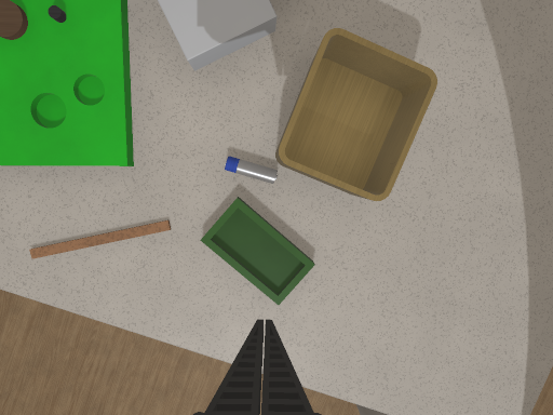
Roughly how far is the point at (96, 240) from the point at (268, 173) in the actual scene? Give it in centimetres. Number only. 18
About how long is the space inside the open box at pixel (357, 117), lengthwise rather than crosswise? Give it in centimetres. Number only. 11
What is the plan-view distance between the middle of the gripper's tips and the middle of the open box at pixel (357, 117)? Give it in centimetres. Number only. 15
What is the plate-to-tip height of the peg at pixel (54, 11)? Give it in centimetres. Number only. 1
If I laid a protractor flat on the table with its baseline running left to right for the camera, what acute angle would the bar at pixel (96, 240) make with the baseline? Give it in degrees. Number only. 12
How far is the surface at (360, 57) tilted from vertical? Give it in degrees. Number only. 0
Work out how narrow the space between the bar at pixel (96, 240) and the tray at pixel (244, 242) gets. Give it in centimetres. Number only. 3
